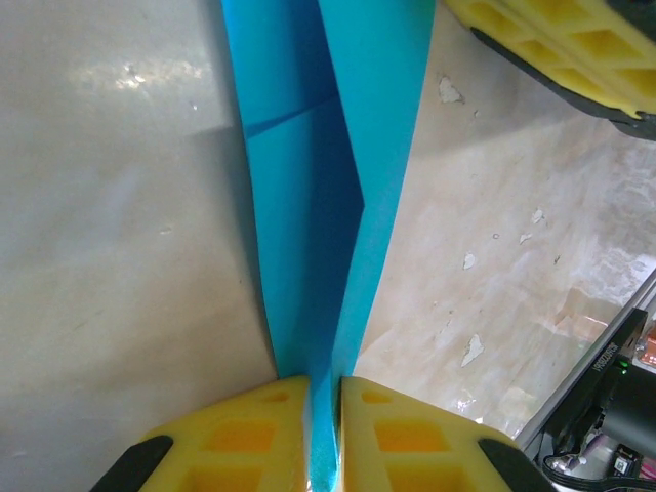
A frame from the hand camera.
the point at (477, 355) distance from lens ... 15.7 cm
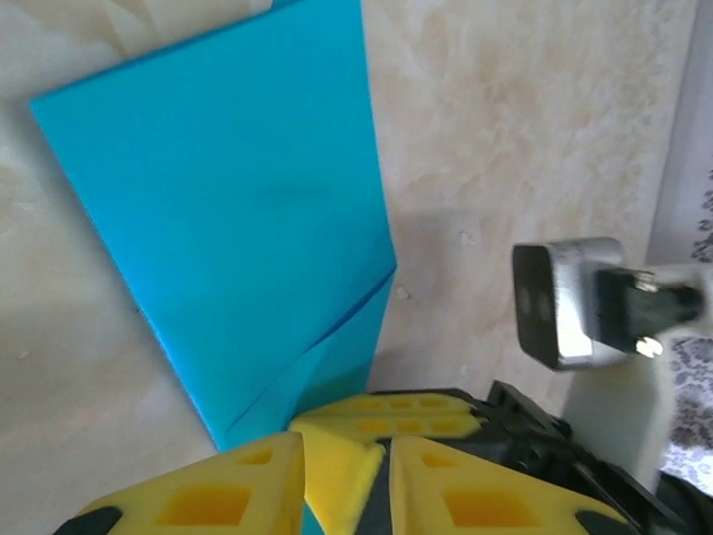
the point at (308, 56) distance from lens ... 14.3 cm
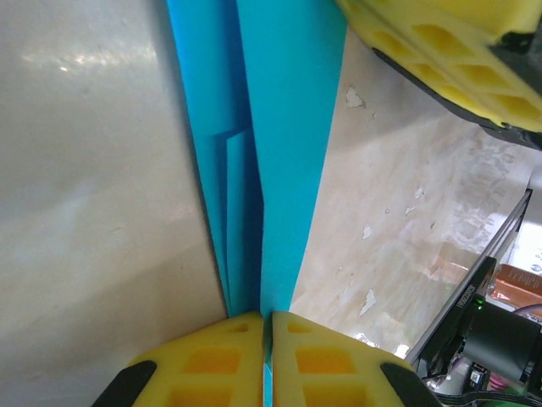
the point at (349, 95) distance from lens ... 9.5 cm
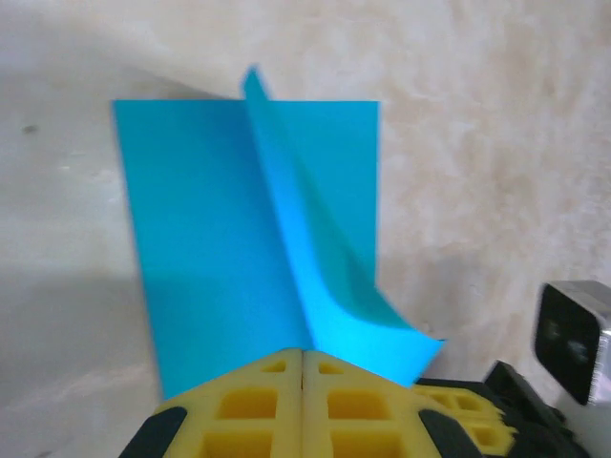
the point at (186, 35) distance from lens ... 10.2 cm
